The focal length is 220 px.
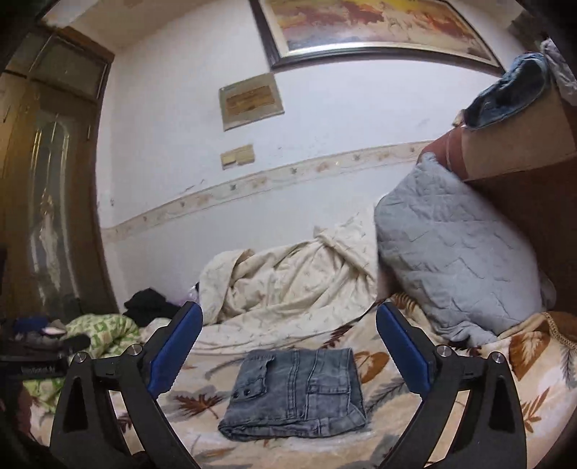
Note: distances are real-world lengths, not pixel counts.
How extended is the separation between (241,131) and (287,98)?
0.289 metres

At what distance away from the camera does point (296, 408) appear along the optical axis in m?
0.249

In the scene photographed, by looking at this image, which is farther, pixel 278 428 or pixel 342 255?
pixel 342 255

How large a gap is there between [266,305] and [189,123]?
1.027m

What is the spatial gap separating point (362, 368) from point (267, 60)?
4.616 ft

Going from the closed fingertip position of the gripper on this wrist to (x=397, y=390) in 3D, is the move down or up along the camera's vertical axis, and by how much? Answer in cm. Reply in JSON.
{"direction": "down", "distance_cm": 21.7}

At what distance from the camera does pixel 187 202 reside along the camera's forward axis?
1.035m

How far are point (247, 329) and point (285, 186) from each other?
63.3 cm

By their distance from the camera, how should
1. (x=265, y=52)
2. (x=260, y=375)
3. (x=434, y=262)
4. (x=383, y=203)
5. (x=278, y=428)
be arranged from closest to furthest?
(x=278, y=428) → (x=260, y=375) → (x=434, y=262) → (x=383, y=203) → (x=265, y=52)

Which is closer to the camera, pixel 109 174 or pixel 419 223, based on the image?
pixel 419 223

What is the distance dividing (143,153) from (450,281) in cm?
153.3

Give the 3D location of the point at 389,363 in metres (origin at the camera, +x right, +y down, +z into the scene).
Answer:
(0.205, 0.245, 0.359)

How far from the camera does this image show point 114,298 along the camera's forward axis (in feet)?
3.407

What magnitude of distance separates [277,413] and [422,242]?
524 mm

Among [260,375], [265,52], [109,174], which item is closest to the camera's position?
[260,375]

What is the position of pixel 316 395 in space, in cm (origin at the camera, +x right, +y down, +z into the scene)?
(4.4, 23.1, 26.8)

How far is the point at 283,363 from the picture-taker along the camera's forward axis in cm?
36.8

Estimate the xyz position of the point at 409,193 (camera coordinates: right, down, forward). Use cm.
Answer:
(40.5, -15.7, 63.8)

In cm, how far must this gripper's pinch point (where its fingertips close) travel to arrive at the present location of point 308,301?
53.6

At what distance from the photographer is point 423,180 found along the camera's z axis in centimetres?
60.6

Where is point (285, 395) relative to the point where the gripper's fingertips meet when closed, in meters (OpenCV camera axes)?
(-0.003, 0.194, 0.142)

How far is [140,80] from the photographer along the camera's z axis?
1028mm

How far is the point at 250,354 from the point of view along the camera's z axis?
0.412 meters

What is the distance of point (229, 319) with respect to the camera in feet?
2.151

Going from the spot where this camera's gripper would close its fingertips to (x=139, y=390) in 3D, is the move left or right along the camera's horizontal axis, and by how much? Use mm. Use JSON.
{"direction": "left", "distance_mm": 48}

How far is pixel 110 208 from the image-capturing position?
111.7 centimetres
